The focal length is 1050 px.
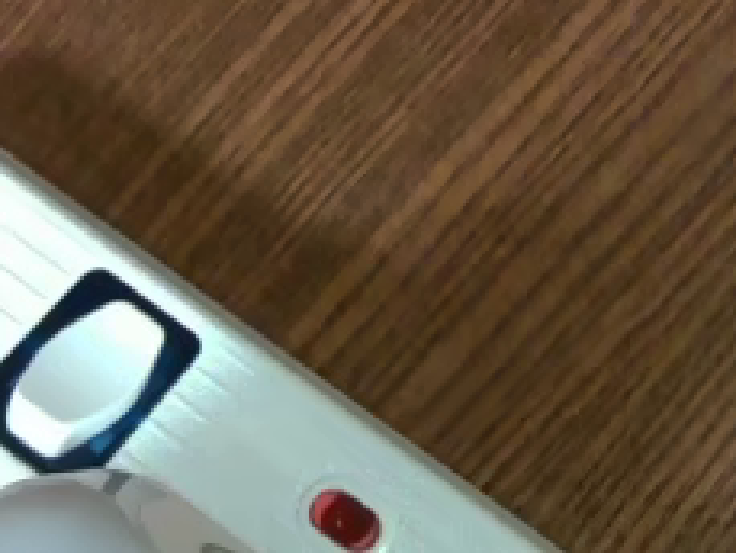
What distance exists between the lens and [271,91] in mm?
140

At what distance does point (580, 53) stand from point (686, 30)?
0.014 metres

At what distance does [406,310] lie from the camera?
13.3 cm

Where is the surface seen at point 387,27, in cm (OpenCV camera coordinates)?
(0.3, -3.2, 13.8)

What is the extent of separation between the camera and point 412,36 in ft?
0.451

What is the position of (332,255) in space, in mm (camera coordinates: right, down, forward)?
(-4, -3, 136)

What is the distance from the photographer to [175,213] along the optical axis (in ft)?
0.461

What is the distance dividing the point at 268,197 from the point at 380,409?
31mm

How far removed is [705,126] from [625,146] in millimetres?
11

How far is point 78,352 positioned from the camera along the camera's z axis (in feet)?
0.386

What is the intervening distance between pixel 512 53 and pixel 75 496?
0.080 m

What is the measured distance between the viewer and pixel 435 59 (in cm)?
13.7

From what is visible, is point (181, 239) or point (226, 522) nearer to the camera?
point (226, 522)

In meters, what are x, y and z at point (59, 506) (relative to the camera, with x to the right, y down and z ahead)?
(-0.024, 0.018, 0.084)

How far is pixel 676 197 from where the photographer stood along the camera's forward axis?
129mm

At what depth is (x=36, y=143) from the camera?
145 millimetres

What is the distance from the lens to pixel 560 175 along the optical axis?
0.132 m

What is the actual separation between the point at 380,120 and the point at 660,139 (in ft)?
0.118

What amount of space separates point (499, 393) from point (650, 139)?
0.038m

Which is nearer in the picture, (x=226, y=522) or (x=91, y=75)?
(x=226, y=522)
